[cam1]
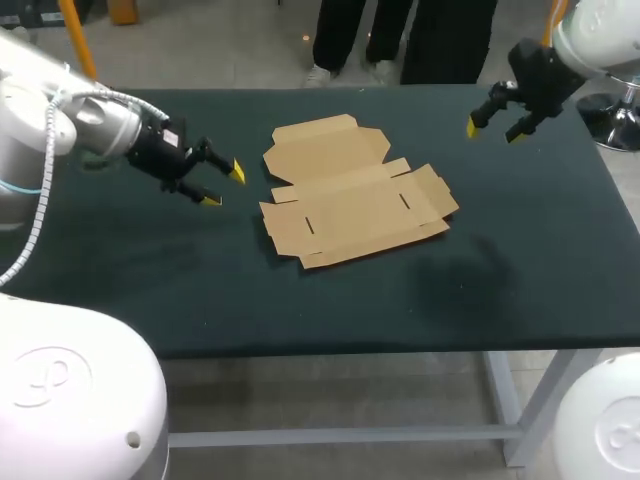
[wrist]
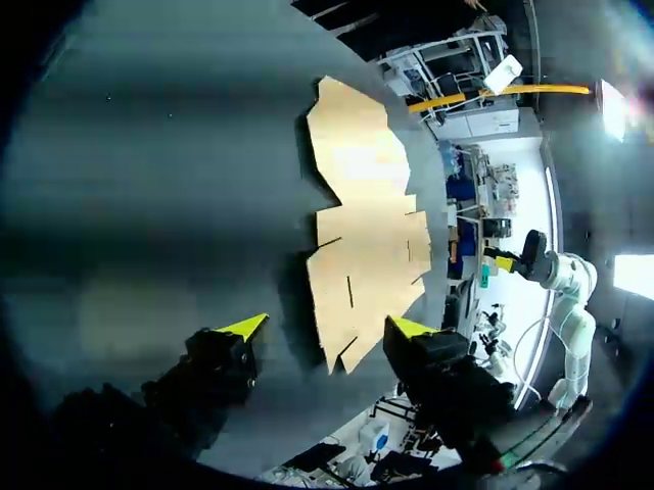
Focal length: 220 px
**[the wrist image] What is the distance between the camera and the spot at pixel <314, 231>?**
about 0.220 m

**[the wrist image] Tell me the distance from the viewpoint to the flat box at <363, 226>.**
about 0.280 m

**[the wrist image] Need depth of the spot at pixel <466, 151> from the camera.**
about 3.563 m

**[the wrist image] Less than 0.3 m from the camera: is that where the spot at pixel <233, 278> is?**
yes

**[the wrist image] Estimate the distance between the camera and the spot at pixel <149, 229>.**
about 0.108 m

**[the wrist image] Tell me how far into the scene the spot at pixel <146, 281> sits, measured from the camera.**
about 0.104 m

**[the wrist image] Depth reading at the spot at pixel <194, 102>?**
about 0.123 m

